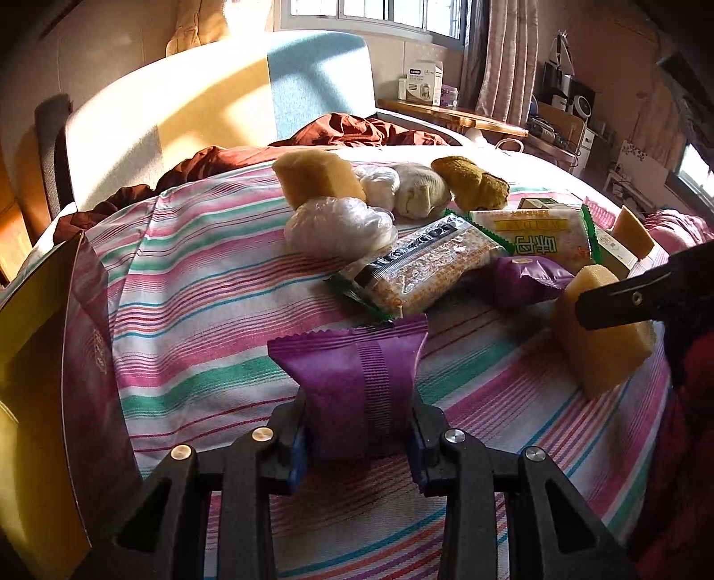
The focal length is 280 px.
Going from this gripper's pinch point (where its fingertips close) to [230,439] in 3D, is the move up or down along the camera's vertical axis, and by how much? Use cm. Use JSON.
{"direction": "down", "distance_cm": 2.1}

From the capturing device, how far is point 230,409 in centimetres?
11.2

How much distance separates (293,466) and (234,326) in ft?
0.329

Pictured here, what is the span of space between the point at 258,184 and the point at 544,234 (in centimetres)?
29.7

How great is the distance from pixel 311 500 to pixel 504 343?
0.427 feet

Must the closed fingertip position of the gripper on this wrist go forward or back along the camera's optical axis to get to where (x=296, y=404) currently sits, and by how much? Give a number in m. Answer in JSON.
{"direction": "back", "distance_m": 0.038}

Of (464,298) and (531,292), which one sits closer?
(531,292)

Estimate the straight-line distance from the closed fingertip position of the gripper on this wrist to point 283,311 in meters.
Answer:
0.059

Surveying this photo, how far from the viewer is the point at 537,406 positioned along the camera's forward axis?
11.4cm

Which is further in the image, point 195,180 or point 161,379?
point 195,180

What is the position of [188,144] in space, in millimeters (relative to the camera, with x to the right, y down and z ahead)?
(-515, -520, 612)

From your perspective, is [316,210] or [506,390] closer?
[506,390]

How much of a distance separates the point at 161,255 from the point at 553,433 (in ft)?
1.038

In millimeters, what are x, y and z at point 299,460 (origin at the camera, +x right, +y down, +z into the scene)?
(-17, 44, 72)

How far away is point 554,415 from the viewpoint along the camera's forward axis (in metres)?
0.109

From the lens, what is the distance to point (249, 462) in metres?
0.063

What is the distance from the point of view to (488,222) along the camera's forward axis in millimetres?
182

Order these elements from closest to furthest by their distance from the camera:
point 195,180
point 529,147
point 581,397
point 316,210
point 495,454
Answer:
point 495,454 → point 581,397 → point 316,210 → point 195,180 → point 529,147

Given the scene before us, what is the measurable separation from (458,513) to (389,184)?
22.6cm

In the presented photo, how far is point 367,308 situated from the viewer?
157mm

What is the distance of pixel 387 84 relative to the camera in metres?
0.997

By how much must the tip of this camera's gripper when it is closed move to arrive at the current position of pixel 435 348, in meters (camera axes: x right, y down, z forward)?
(0.043, -0.016, 0.010)

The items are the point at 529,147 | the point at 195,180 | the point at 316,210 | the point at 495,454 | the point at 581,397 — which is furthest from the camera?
the point at 529,147

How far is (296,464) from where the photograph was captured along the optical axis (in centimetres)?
7.0

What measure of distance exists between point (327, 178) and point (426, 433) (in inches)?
6.36

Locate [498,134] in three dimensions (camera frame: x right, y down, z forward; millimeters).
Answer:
(613, -766, 873)

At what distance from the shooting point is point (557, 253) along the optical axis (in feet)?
0.484
